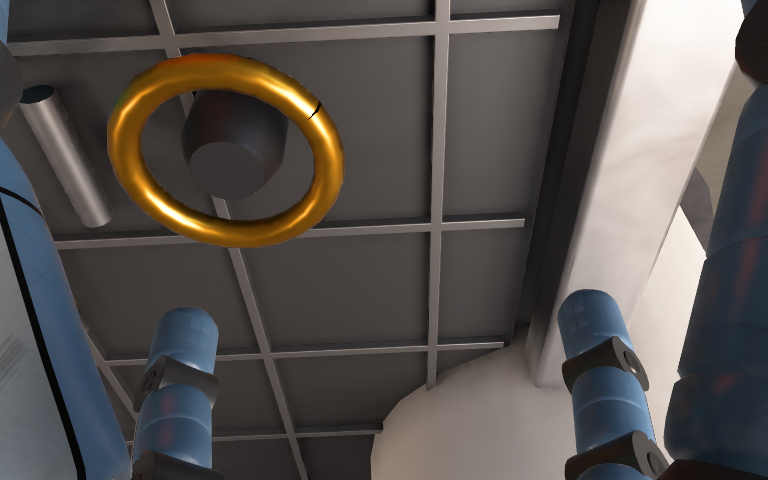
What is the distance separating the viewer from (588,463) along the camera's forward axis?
131mm

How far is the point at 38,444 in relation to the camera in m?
0.04

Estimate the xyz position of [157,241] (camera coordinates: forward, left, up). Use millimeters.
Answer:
(402, 154, -1)

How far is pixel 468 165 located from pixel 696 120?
0.425 feet

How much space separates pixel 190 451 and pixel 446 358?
1.334 ft

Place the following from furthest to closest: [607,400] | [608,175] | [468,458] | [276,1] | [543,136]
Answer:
[468,458]
[543,136]
[608,175]
[276,1]
[607,400]

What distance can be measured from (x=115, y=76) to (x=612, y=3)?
0.26 metres

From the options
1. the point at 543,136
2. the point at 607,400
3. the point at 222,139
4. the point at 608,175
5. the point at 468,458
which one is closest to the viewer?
the point at 607,400

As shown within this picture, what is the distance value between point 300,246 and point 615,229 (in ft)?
0.69

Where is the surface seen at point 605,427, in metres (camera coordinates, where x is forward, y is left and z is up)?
(0.135, -0.051, -0.043)

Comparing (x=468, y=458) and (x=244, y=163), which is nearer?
(x=244, y=163)

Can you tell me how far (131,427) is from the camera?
594mm

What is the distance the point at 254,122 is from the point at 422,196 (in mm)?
141

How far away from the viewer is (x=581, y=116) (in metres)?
0.34

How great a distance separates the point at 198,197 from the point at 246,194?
0.337ft

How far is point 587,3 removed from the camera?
0.33 meters

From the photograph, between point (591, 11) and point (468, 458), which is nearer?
point (591, 11)

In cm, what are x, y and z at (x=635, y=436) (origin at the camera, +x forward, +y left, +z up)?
(12.9, -5.5, -4.3)

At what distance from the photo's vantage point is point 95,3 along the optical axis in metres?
0.30

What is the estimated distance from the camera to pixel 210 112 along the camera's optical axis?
28.3 centimetres

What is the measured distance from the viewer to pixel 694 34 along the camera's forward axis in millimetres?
271

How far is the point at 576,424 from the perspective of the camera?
14.5 cm

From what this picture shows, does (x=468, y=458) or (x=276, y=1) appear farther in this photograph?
(x=468, y=458)
